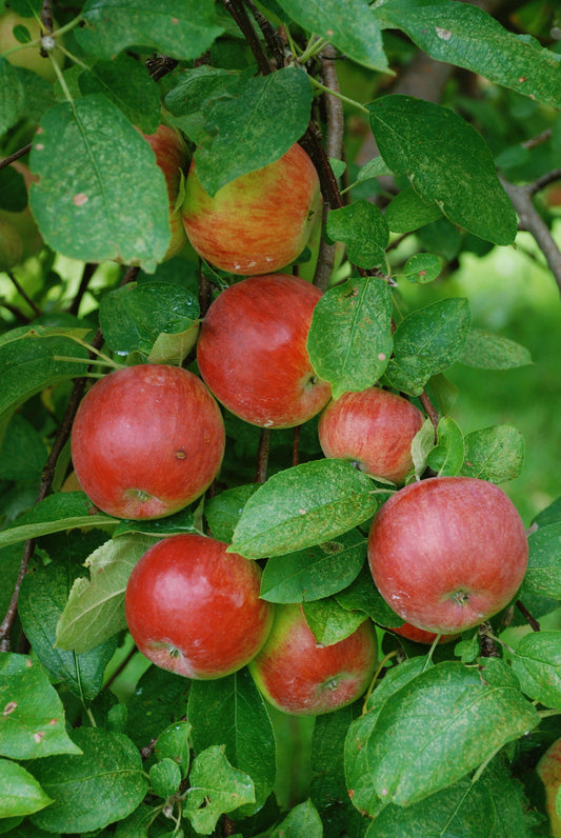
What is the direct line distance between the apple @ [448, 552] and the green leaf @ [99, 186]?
approx. 8.7 inches
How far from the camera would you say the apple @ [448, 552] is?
approx. 21.8 inches
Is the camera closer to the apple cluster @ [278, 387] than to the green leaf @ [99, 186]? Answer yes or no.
no
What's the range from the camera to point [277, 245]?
approx. 24.4 inches
